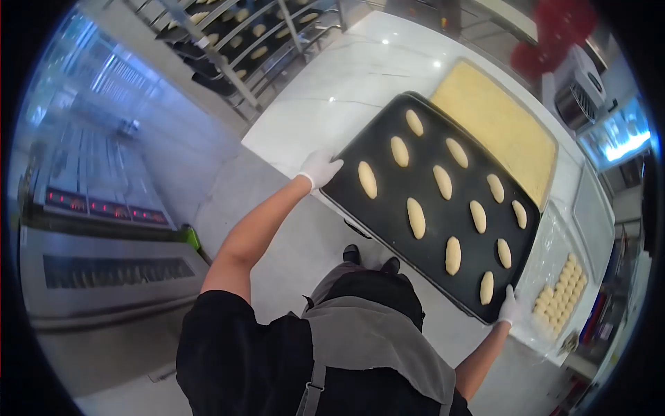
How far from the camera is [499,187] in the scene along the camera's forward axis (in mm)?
465

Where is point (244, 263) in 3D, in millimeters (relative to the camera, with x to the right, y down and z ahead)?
(-168, 113, 366)

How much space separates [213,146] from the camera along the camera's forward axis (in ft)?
4.74

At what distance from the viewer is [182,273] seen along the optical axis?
1193 mm

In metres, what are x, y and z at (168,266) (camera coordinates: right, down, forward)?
(-1.224, 0.468, 1.175)

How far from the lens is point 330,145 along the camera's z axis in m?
0.70

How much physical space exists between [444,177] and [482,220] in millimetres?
155

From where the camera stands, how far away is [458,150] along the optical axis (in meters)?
0.50

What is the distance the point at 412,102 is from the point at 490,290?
559mm

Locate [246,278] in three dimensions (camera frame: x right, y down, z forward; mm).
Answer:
(-154, 132, 337)

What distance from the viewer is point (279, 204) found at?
1.369ft

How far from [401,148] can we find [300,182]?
0.27 m

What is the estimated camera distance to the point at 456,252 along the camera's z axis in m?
0.43

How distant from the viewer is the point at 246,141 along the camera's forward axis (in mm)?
744

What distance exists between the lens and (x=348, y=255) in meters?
1.39

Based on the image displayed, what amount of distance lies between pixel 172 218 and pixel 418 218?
5.992 feet
